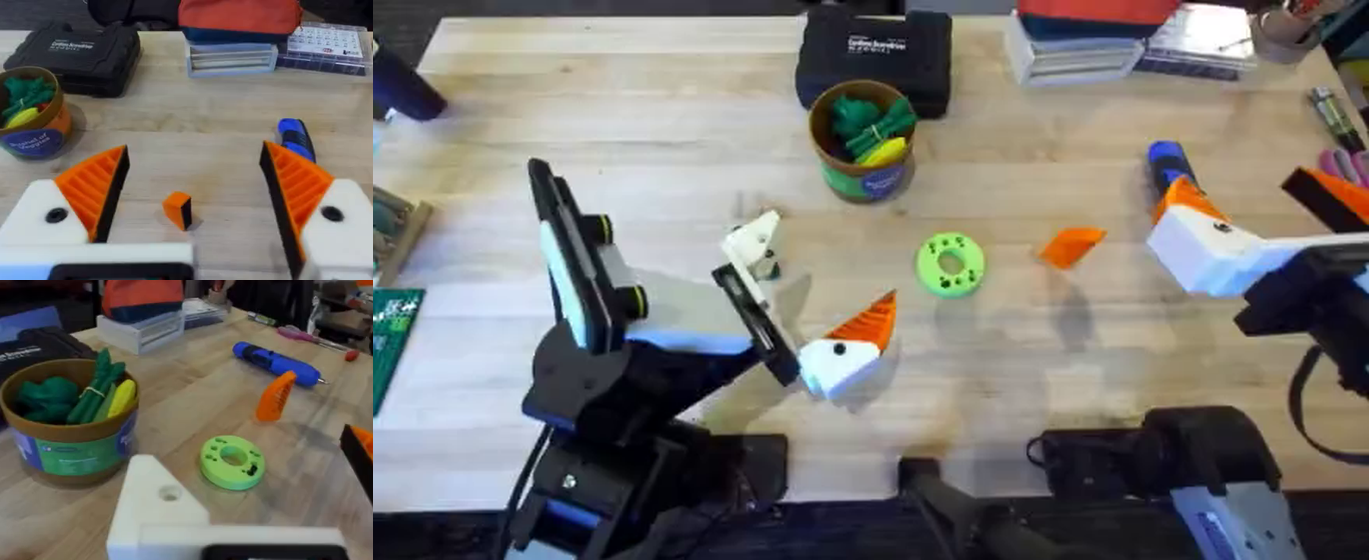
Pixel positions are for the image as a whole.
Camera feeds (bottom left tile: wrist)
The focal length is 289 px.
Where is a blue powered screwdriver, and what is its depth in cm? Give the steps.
Position in the image: (275, 361)
Opposite edges: (234, 345), (323, 382)
Apparent span = sqrt((323 - 234)**2 + (382 - 345)**2) = 96 px
True span ~ 22.0 cm
Distance = focal length * true span / apparent span = 289 * 22.0 / 96 = 66.2 cm
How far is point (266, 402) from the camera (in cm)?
47.9
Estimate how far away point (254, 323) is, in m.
0.920
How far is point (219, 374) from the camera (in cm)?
60.8
